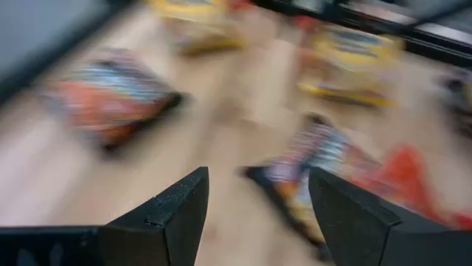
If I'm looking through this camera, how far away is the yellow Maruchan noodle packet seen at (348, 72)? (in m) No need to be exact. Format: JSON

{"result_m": 0.36}

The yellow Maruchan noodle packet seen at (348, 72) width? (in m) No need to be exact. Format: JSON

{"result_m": 0.14}

